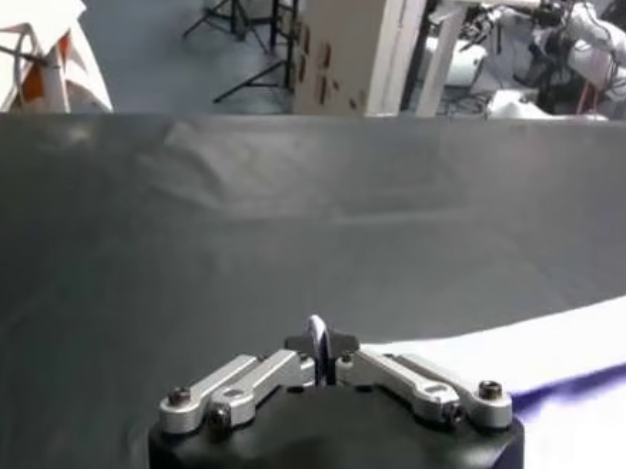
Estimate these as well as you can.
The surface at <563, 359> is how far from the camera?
~1.1 ft
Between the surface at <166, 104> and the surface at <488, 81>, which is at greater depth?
the surface at <488, 81>
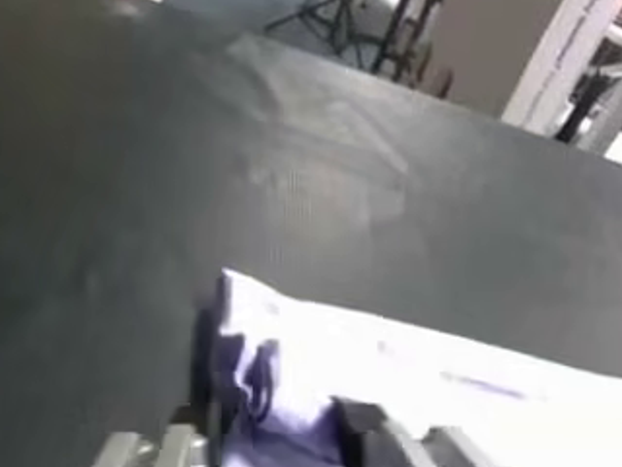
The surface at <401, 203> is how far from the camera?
~1.4 ft
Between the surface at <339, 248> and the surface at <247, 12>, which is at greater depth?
the surface at <247, 12>
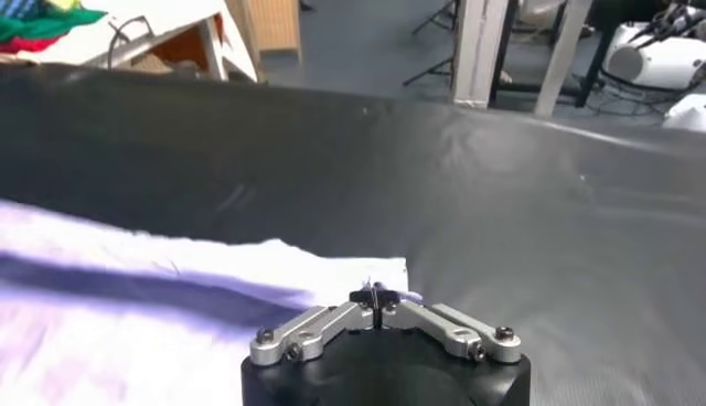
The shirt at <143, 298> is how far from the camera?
~1.0 ft
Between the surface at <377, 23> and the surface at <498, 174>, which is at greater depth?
the surface at <377, 23>
